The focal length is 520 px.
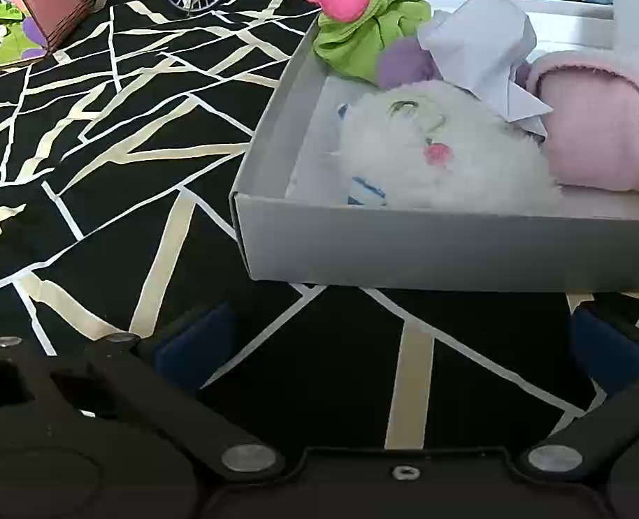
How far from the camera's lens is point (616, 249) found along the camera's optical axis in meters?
0.144

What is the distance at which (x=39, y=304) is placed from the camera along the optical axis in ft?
0.573

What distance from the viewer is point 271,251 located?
6.59 inches

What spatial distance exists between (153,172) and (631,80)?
0.683ft

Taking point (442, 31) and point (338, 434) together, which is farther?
point (442, 31)

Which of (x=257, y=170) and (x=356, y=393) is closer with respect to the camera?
(x=356, y=393)

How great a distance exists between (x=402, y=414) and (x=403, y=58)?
15.6 cm

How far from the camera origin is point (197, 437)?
6.8cm

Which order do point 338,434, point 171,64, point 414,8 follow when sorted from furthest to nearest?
point 171,64 > point 414,8 > point 338,434

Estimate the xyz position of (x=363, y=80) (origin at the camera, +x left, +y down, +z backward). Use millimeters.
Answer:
(-23, -97, -271)

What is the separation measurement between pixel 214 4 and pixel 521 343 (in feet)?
1.309

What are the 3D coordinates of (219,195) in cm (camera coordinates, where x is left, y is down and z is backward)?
(4.2, -2.5, -21.4)

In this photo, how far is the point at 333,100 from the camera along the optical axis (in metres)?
0.257

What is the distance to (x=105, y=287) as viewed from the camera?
18.0 centimetres

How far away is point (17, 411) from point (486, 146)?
15.1 cm

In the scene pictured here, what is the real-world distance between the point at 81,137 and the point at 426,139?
0.193 metres

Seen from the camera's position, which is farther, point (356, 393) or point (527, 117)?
point (527, 117)

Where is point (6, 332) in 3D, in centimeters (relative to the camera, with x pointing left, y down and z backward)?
(11.4, 3.0, -16.4)

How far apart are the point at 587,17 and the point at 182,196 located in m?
0.283

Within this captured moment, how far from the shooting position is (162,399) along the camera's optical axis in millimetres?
78

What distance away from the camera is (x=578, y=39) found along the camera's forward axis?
297 mm

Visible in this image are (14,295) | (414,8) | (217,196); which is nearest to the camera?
(14,295)

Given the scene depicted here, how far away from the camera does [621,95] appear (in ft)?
0.557
